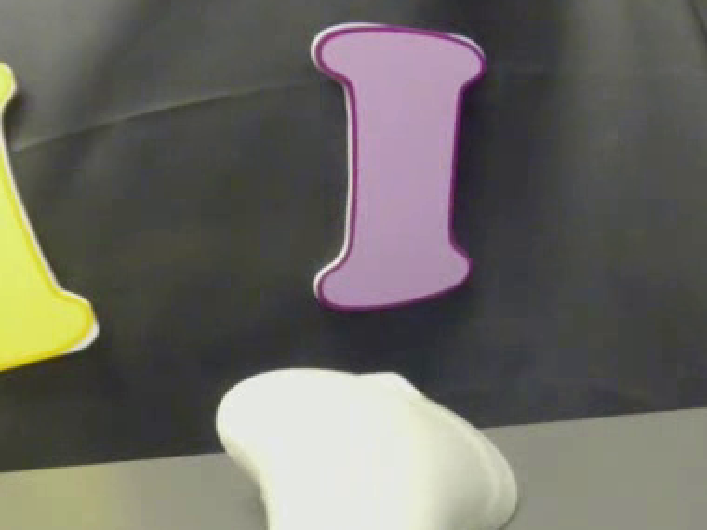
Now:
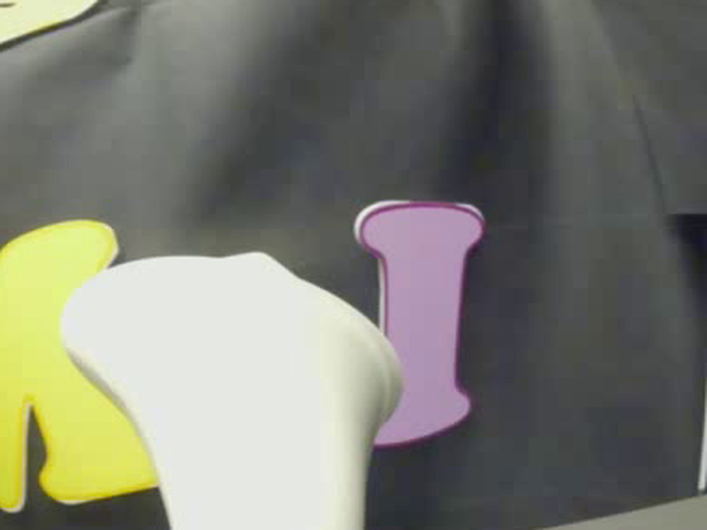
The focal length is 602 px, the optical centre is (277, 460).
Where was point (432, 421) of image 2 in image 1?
[417, 283]
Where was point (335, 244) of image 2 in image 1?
[286, 68]
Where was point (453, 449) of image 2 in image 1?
[444, 321]
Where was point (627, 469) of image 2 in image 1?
[662, 362]
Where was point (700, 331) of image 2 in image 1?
out of view
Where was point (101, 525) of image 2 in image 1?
[11, 408]
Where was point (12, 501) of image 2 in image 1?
out of view
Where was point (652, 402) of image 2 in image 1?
[692, 287]
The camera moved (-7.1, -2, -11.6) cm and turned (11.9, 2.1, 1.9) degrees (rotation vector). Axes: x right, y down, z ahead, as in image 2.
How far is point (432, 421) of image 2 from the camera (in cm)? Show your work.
Same point in image 1: (417, 283)
Lens distortion: too large to triangulate
Estimated depth ≈ 60.7 cm
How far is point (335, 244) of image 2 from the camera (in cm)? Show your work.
Same point in image 1: (286, 68)
Lens distortion: too large to triangulate
Estimated depth ≈ 52.6 cm
